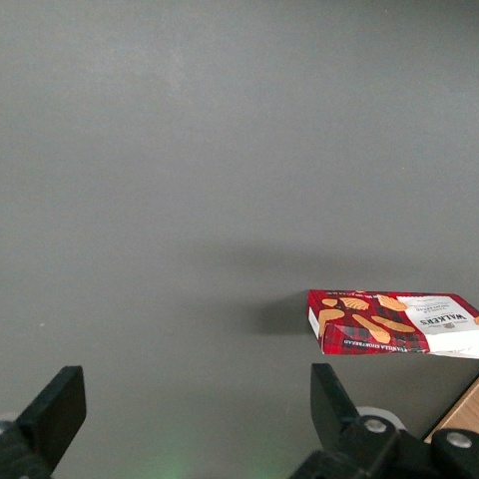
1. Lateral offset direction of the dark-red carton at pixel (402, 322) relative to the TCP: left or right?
right
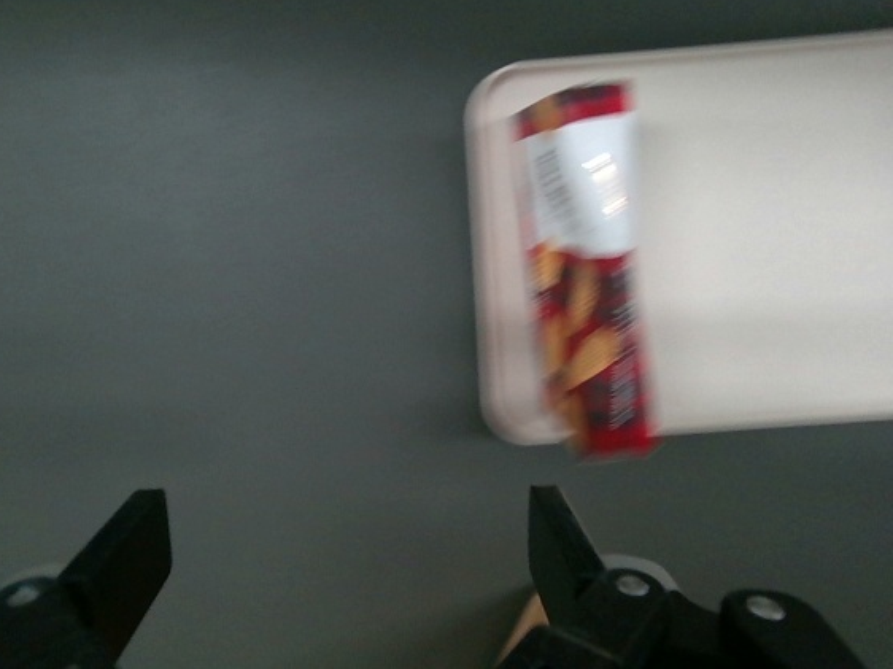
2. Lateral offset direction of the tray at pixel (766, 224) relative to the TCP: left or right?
right
